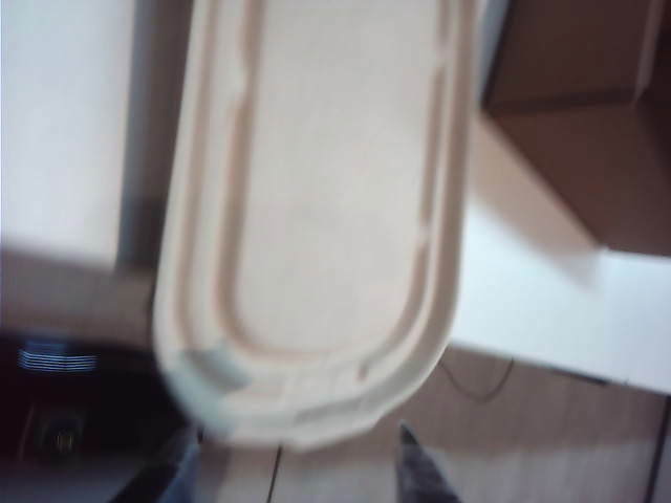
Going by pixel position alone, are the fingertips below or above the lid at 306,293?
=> below
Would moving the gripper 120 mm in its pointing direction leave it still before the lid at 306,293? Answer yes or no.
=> no
